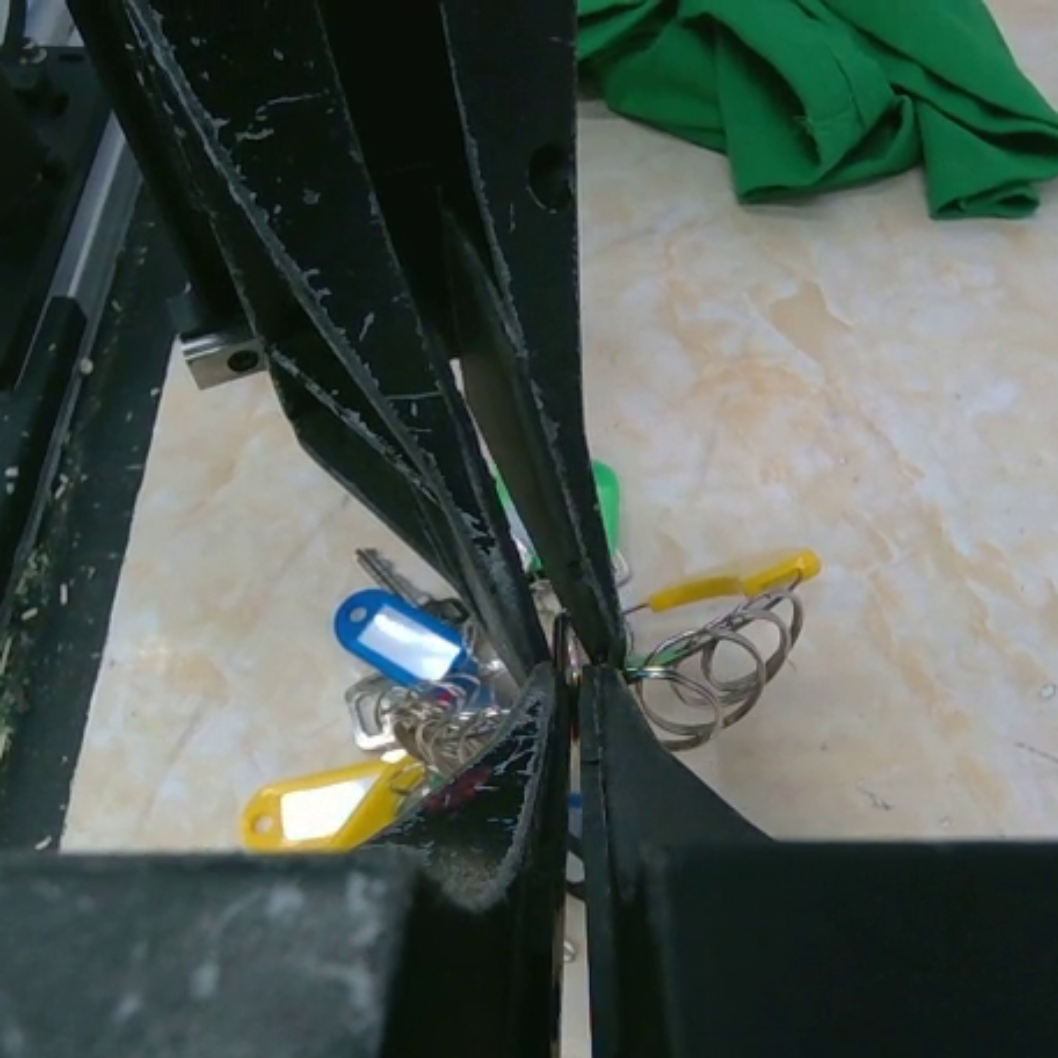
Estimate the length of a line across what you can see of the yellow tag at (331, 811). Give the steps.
Physical span: about 4.8 cm
Endpoints: (244, 831), (407, 794)
Span in pixels = sqrt((407 - 244)^2 + (831 - 794)^2) = 167 px
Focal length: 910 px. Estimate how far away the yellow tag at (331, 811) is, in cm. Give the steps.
Depth = focal length * physical span / span in pixels = 910 * 4.8 / 167 = 26.2 cm
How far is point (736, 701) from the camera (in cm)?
27.4
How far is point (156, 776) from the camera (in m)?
0.26
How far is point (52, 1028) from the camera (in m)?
0.03
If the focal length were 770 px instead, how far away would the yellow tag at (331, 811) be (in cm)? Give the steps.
Depth = focal length * physical span / span in pixels = 770 * 4.8 / 167 = 22.1 cm
